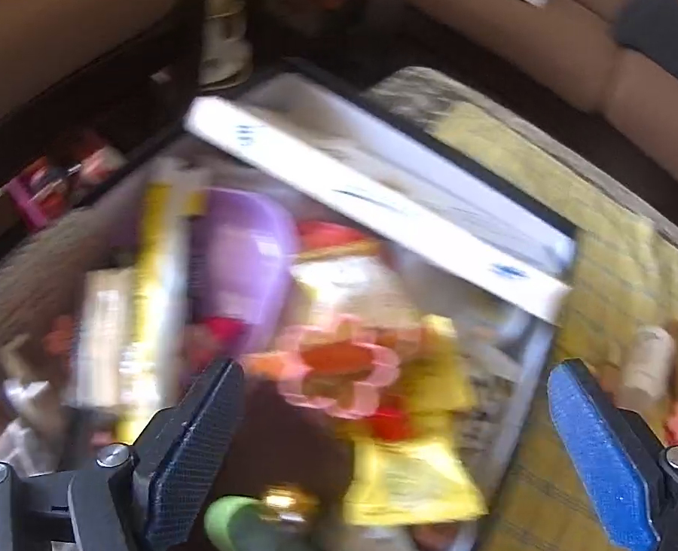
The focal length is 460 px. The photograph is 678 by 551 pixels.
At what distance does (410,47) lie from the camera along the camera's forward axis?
3.758 feet

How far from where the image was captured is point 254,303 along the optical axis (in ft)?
0.88

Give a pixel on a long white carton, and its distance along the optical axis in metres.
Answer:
[377, 186], 0.261 metres

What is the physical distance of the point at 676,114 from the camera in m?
0.88

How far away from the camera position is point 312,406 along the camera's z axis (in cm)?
20.8

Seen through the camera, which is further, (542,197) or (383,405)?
(542,197)

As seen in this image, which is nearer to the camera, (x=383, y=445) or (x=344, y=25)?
(x=383, y=445)

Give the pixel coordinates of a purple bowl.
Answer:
(242,248)

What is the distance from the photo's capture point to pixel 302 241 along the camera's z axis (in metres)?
0.28

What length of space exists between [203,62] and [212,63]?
0.23 metres

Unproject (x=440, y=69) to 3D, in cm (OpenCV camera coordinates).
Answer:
(26.1, -54.7, 112.9)

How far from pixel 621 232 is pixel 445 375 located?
42.9 centimetres

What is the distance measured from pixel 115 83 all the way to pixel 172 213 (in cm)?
61.3

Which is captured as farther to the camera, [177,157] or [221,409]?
[177,157]

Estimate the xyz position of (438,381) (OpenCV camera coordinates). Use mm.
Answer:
(53, 58, 244)

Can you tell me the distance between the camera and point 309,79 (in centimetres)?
36.8

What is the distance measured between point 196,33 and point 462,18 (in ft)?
2.06

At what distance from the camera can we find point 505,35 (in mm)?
946

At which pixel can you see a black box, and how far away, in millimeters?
(483, 496), 209 millimeters

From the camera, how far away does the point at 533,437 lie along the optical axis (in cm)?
35.1
